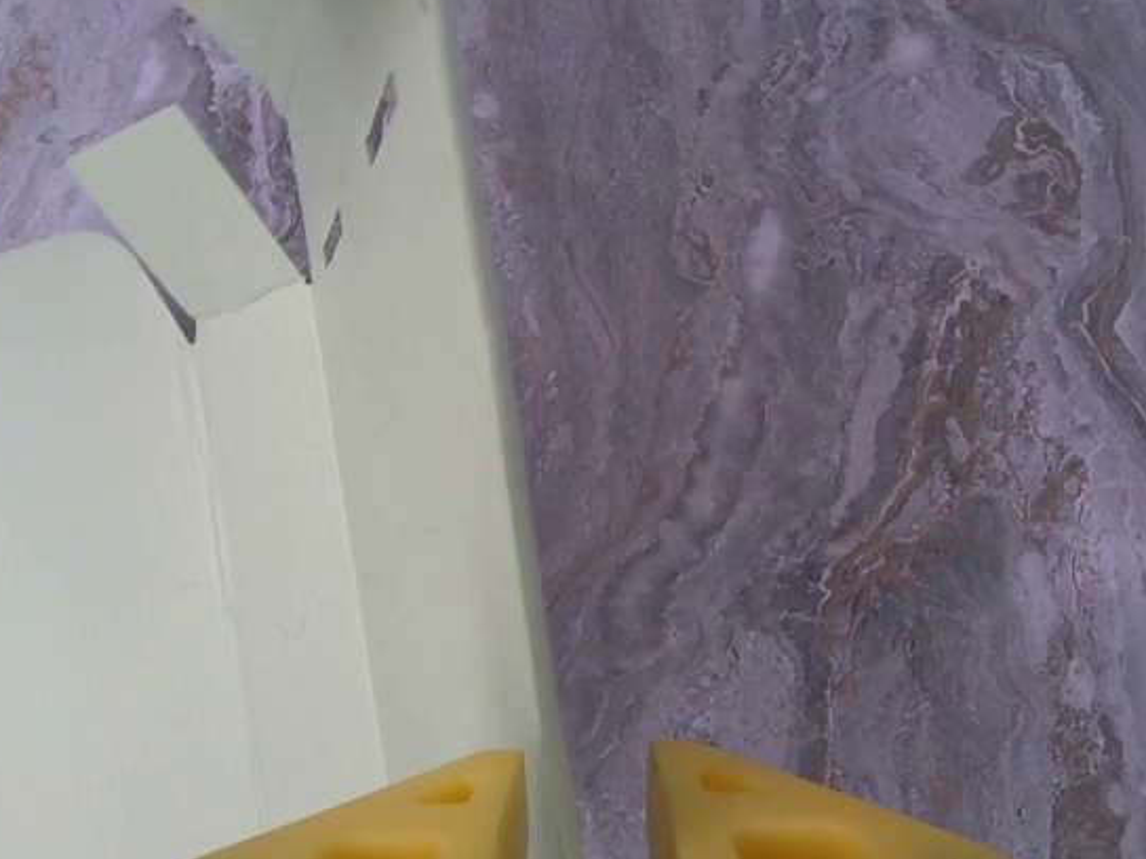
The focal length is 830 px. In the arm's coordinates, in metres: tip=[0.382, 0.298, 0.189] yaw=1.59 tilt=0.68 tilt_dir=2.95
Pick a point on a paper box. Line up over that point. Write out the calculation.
Paper box: at (222, 596)
Going straight down, the gripper lands at: (496, 705)
Gap right in the picture ≈ -0.079 m
Gap up in the picture ≈ 0.033 m
Picture right, in the arm's axes = (cos(yaw), sin(yaw)) = (cos(1.59), sin(1.59)) = (-0.019, 1.000)
Picture up, in the arm's axes = (-sin(yaw), cos(yaw)) = (-1.000, -0.019)
Move = gap right * picture right + gap up * picture up = -0.079 * (-0.019, 1.000) + 0.033 * (-1.000, -0.019) = (-0.031, -0.080) m
Target = tip + move = (0.382, 0.298) + (-0.031, -0.080) = (0.351, 0.218) m
Distance to move = sqrt((-0.031)^2 + (-0.080)^2) = 0.086 m
Lined up before moving (within 0.02 m)? 0.086 >= 0.02, so no
